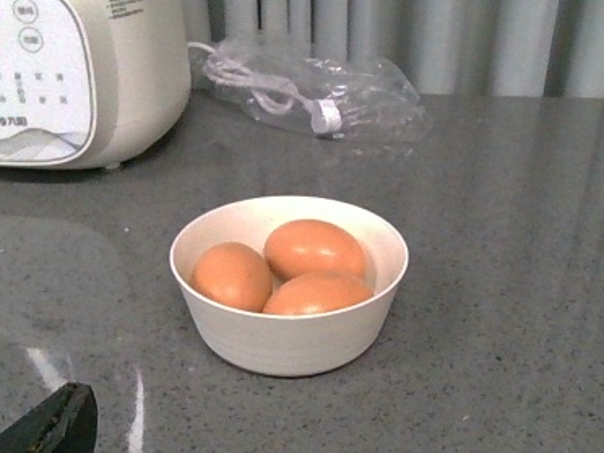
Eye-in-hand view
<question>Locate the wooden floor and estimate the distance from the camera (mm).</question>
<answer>not visible</answer>
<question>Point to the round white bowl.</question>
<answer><289, 336></answer>
